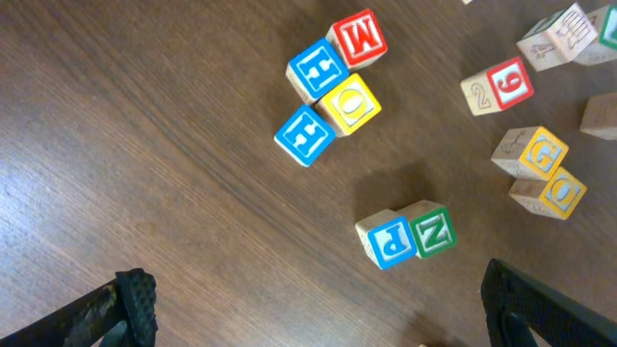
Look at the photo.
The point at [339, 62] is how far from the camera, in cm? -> 20.5 centimeters.
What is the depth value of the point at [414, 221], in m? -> 0.219 meters.
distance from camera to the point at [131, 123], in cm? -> 21.8 centimeters.
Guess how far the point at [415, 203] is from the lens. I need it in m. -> 0.248 meters.
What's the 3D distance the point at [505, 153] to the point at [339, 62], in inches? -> 5.9 inches.
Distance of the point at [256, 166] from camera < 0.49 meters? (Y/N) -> Y.
